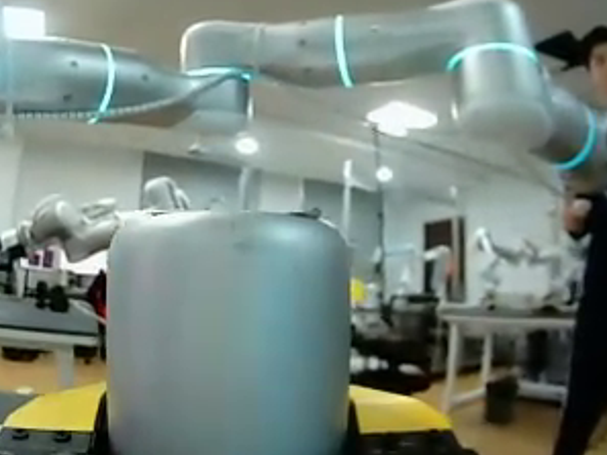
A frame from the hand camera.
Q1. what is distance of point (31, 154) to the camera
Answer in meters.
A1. 3.978

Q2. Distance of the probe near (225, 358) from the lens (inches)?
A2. 2.8

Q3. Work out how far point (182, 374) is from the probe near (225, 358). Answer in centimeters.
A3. 0.8

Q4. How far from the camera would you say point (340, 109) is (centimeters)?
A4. 397.0

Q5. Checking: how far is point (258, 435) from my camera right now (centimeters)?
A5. 7.1

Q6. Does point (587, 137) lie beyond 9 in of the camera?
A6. yes

